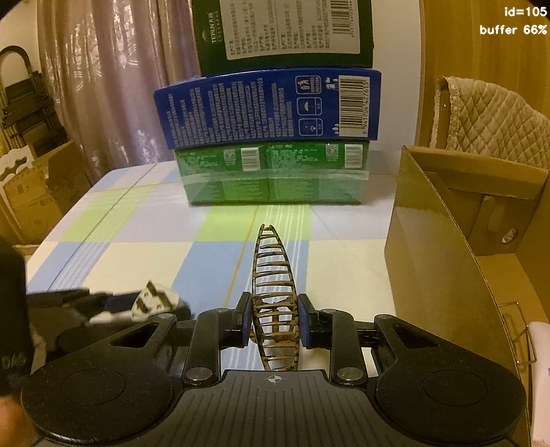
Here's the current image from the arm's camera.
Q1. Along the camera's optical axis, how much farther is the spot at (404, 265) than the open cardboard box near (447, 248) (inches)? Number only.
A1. 3.1

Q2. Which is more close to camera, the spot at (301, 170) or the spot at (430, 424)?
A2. spot at (430, 424)

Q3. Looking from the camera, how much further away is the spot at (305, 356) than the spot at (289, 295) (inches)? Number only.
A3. 2.1

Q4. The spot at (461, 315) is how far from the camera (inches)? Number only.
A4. 3.7

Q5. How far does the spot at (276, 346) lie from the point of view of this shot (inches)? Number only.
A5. 4.6

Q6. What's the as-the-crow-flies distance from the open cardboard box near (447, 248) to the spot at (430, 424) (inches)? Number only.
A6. 4.2

